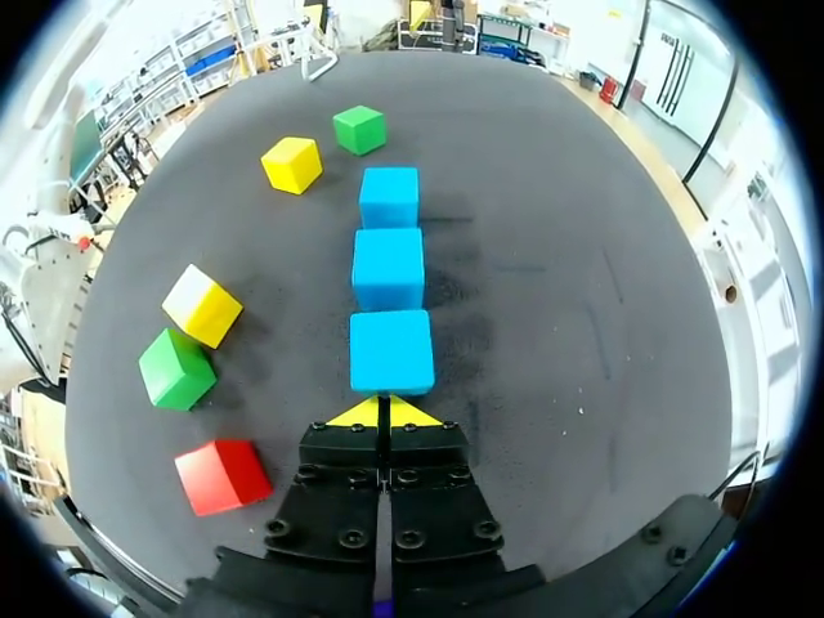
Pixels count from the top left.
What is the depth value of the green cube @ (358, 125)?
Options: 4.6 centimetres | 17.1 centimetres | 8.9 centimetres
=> 17.1 centimetres
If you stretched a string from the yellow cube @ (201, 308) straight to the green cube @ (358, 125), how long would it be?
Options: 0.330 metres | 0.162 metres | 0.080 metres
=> 0.162 metres
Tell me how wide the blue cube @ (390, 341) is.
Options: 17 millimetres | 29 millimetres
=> 29 millimetres
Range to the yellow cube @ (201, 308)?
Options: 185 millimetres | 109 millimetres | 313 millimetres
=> 109 millimetres
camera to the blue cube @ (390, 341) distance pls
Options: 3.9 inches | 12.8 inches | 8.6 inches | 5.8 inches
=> 3.9 inches
